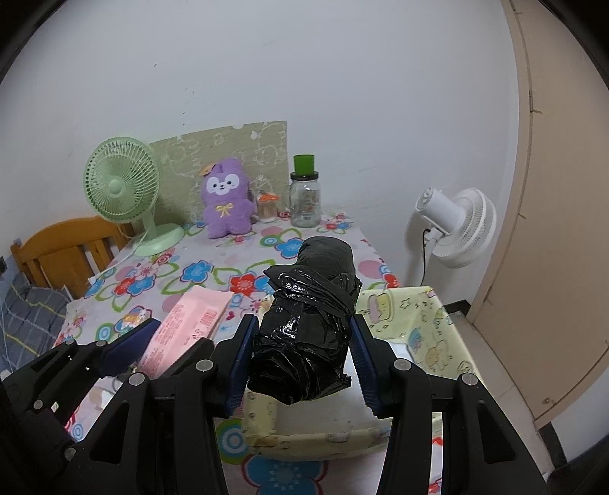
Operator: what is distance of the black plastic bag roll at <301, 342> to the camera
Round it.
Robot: That's 9 centimeters.
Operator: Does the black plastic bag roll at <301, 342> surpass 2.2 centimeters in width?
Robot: Yep.
